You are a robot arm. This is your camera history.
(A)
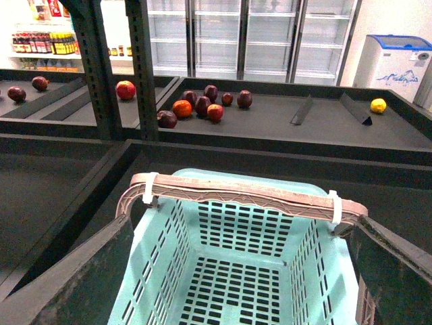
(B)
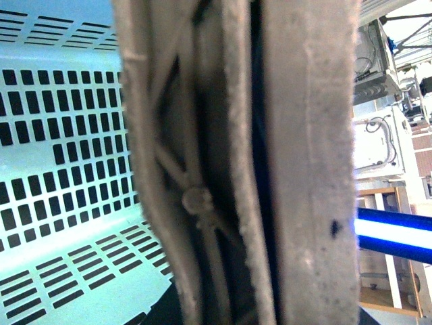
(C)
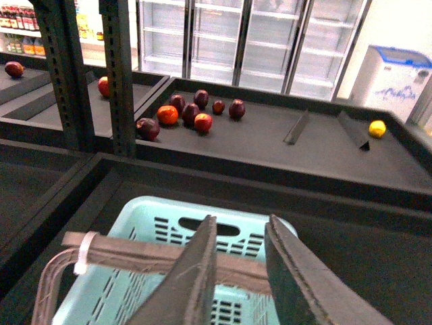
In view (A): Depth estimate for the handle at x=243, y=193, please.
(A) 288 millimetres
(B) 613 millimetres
A
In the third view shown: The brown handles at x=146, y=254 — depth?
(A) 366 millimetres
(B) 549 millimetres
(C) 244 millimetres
C
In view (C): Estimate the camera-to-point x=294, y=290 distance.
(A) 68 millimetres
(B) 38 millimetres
A
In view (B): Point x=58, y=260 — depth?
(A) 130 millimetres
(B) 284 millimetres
B
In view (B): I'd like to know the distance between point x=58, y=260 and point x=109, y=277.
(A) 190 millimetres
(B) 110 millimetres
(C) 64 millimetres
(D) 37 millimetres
C
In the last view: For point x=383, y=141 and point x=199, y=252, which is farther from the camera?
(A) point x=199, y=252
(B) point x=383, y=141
B
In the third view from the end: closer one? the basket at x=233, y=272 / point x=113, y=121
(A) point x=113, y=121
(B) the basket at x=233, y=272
B
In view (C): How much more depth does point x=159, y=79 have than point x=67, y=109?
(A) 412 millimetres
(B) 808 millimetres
B
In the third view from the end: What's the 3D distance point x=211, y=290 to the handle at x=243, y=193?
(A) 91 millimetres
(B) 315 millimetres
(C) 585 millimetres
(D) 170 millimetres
B
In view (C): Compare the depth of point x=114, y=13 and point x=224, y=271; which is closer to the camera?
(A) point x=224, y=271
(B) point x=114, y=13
A
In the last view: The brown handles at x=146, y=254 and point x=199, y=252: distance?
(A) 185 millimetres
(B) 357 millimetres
A
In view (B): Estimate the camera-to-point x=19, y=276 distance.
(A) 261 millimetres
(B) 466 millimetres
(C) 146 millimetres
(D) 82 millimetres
A
